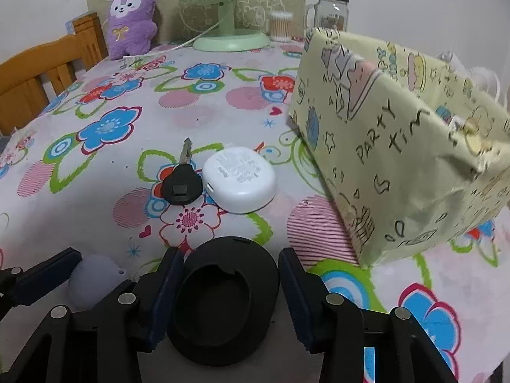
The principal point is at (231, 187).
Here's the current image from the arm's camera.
### Estimate the camera-relative 3D coordinates of the black-headed key. Units: centimetres. Axes: x right, y up, z backward.
-3.6, 0.5, -16.9

